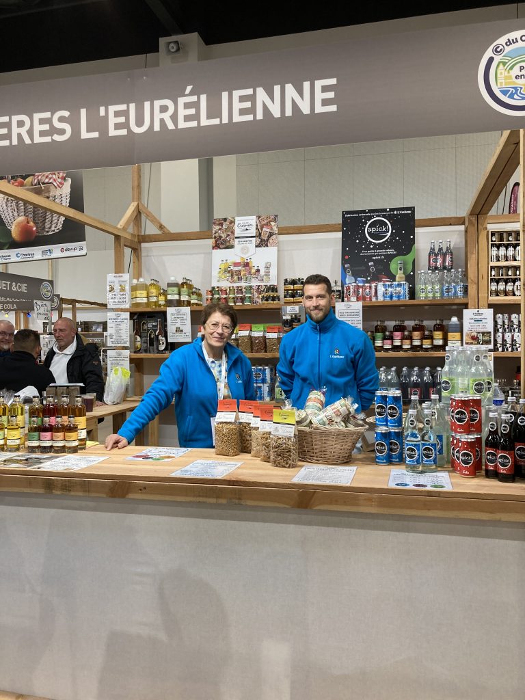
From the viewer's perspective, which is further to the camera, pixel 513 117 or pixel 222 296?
pixel 222 296

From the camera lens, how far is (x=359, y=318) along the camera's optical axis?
4605 mm

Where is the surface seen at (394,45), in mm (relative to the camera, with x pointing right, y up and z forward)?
(410, 944, 1677)

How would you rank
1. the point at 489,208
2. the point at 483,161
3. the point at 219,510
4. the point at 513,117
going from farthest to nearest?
the point at 483,161
the point at 489,208
the point at 219,510
the point at 513,117

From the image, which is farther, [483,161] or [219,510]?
[483,161]

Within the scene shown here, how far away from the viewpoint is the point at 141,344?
5289mm

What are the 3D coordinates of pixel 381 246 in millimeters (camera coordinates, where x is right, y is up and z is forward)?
(1044, 907, 4738)

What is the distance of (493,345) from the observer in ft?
14.7

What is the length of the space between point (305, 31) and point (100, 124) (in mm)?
4765

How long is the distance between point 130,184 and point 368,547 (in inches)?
346

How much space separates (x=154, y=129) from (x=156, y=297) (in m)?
3.38

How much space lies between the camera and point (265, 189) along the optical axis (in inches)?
315

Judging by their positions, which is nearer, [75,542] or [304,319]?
[75,542]

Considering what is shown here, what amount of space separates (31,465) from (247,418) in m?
0.87

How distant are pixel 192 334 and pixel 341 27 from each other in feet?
12.1

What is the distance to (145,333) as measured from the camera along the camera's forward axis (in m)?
5.27

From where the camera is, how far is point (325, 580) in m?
1.85

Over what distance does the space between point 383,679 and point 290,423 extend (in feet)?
2.95

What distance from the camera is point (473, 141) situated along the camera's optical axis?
23.4 ft

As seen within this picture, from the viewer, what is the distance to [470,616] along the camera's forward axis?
1.73m

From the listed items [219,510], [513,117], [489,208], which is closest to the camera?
[513,117]

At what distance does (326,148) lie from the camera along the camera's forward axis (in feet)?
25.5

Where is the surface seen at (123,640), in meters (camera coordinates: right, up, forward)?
(-0.52, -1.09, 2.03)
